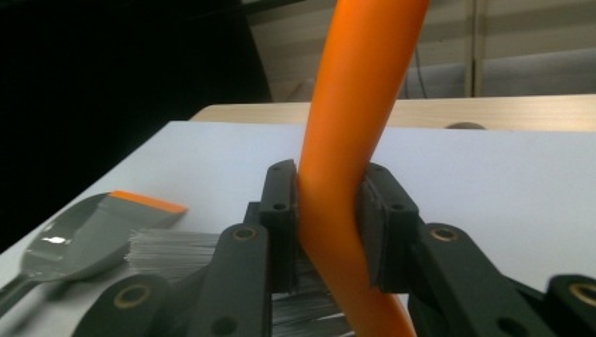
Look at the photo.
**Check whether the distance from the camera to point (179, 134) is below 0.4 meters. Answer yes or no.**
no

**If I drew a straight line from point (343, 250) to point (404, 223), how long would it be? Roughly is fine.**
0.02 meters

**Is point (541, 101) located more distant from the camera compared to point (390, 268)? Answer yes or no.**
yes

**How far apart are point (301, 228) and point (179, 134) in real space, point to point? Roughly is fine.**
0.54 meters

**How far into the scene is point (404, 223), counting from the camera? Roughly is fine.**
0.07 meters

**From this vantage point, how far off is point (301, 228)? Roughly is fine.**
0.09 meters

